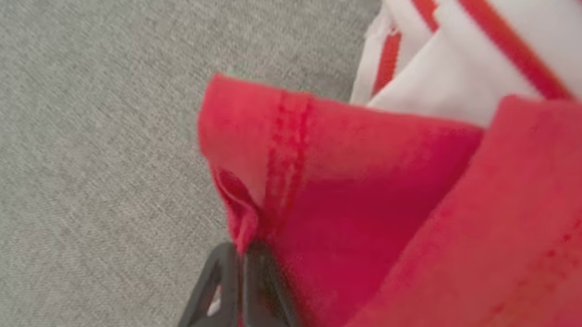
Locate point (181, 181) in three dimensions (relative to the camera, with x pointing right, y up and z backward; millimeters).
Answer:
(-31, -5, -127)

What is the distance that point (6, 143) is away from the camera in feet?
0.495

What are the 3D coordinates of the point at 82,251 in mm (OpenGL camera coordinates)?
(-65, -28, -135)

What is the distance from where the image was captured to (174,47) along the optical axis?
0.438 feet

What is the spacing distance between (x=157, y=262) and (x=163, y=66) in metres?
0.058

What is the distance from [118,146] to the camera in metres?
0.135

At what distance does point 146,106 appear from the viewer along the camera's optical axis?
0.438ft

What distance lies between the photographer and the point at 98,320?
0.431 feet

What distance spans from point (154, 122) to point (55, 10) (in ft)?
0.200

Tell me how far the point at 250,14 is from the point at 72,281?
0.323ft

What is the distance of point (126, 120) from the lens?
13.5 cm

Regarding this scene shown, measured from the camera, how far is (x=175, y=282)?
124 mm

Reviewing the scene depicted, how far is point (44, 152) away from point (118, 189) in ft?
0.113

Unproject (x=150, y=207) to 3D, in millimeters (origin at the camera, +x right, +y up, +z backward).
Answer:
(-41, -13, -129)

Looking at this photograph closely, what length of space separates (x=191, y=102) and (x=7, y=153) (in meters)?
0.076

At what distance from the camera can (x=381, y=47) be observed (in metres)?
0.113

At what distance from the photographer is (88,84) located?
14.2 centimetres
